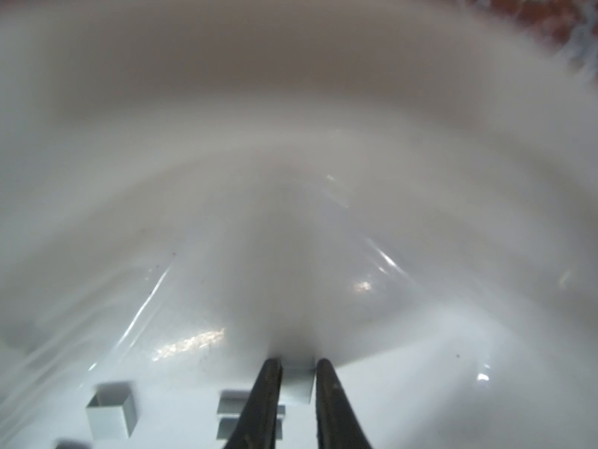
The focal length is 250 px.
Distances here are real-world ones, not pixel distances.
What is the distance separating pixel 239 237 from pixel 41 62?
0.07 meters

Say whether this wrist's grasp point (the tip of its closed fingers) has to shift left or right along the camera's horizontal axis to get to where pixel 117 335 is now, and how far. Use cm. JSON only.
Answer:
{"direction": "left", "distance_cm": 6.0}

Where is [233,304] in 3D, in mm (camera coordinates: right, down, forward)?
(-23, 26, 87)

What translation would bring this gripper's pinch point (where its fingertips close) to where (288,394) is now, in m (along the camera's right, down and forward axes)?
(-0.001, 0.012, 0.005)

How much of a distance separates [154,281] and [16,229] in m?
0.04

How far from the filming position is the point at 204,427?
101mm

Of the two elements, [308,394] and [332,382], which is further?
[308,394]

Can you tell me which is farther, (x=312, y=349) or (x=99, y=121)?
(x=312, y=349)

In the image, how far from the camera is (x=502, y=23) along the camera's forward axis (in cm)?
7.5

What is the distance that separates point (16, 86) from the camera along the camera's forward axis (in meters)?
0.07

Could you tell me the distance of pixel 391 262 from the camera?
0.09 metres

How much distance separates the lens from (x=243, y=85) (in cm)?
7.2

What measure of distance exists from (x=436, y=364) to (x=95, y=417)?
131 millimetres

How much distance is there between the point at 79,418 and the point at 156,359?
0.132ft

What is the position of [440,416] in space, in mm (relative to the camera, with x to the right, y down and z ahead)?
(61, 78, 110)

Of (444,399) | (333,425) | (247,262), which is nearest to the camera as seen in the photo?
(333,425)

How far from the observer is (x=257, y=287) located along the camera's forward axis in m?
0.09

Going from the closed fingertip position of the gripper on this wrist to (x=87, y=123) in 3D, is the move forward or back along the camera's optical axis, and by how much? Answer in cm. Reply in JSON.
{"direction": "back", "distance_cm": 2.3}

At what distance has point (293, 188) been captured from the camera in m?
0.08

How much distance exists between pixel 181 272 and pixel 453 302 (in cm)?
9.8

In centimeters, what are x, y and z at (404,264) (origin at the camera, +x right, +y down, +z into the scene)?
(3.7, 1.3, 9.0)

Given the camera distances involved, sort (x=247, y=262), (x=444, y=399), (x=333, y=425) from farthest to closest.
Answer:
(x=444, y=399) > (x=247, y=262) > (x=333, y=425)

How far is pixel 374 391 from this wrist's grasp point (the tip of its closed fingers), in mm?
37

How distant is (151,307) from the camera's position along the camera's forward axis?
0.09 m

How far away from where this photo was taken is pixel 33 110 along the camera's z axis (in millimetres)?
68

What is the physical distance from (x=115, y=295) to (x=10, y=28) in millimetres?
73

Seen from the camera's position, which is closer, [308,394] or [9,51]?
[9,51]
